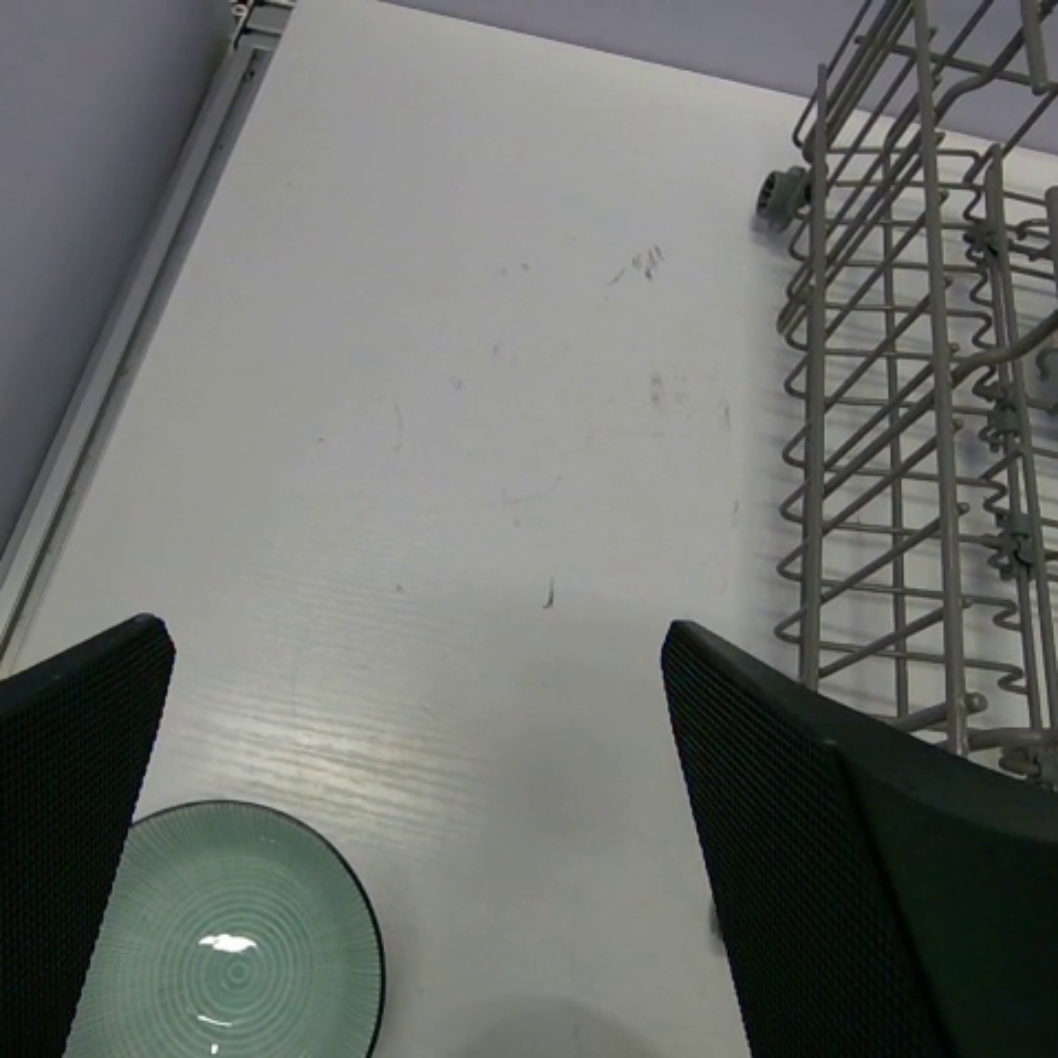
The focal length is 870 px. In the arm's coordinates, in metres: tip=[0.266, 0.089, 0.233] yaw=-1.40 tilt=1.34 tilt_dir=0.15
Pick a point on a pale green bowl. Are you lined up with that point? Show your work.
Pale green bowl: at (241, 937)
Spot straight below the gripper: (378, 820)
Offset right in the image ~ -0.049 m
Offset up in the image ~ -0.045 m
Image right, in the arm's axes = (cos(yaw), sin(yaw)) = (cos(-1.40), sin(-1.40)) = (0.170, -0.985)
Image up, in the arm's axes = (-sin(yaw), cos(yaw)) = (0.985, 0.170)
Move = offset right * image right + offset up * image up = -0.049 * (0.170, -0.985) + (-0.045) * (0.985, 0.170) = (-0.053, 0.041) m
New position = tip + move = (0.266, 0.089) + (-0.053, 0.041) = (0.213, 0.130) m
Length of the move = sqrt((-0.053)**2 + 0.041**2) = 0.067 m
Lined up (within 0.02 m)? 0.067 >= 0.02, so no
